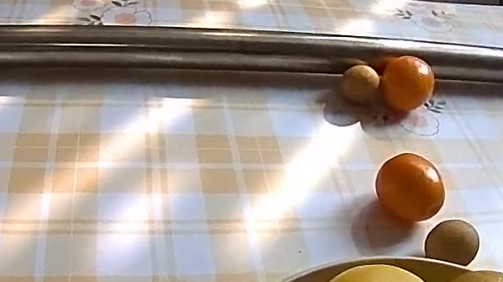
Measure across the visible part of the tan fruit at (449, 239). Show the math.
Real size ≈ 2.7 cm
Endpoints: (427, 234), (479, 247)
Size in pixels = √((479 - 427)² + (247 - 234)²) = 54 px
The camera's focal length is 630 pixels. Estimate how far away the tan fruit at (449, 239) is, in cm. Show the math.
Distance from the camera = focal length · real size / size in pixels = 630 · 2.7 / 54 = 31.5 cm
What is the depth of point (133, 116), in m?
0.36
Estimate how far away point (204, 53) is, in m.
0.40
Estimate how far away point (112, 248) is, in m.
0.28
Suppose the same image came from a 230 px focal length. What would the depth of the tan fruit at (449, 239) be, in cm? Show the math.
Distance from the camera = focal length · real size / size in pixels = 230 · 2.7 / 54 = 11.5 cm
